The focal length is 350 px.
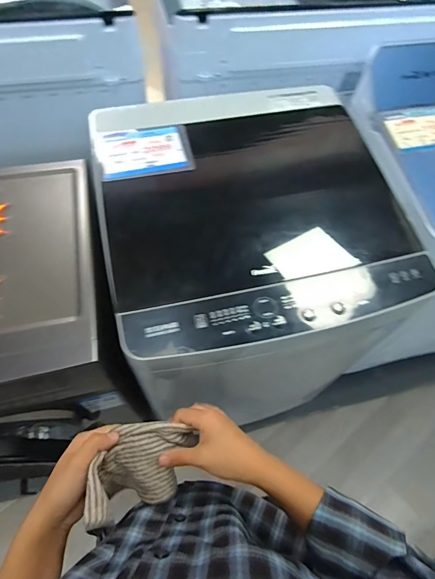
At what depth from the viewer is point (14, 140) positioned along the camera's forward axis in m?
0.94

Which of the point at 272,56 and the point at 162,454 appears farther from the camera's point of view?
the point at 272,56

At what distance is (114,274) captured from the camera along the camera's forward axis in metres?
0.53

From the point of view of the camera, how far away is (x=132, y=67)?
847 mm

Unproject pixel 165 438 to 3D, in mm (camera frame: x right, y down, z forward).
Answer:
(-61, 177, 419)

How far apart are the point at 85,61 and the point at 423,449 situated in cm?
171.6

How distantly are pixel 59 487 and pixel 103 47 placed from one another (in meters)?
0.86

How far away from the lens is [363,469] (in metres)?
1.42

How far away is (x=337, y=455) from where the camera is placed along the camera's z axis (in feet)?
4.73

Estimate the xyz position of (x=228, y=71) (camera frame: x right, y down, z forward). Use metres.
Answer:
(0.026, -0.535, 0.868)

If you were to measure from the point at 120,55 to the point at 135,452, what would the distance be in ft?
2.76

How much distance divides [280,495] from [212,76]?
0.89m

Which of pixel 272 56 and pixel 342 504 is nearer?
pixel 342 504

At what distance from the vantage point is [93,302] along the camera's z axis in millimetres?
559

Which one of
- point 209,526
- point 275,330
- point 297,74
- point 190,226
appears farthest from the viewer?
point 297,74

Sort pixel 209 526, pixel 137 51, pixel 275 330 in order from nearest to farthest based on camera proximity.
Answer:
pixel 209 526 → pixel 275 330 → pixel 137 51

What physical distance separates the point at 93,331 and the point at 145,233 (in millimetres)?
174

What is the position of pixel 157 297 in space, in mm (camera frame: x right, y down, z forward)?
(-90, 11, 529)

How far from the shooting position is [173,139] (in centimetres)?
64.7

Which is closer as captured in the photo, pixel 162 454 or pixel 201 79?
pixel 162 454

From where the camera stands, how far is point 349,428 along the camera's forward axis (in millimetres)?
1464

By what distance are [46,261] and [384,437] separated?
1456 mm

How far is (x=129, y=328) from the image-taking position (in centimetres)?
50.1
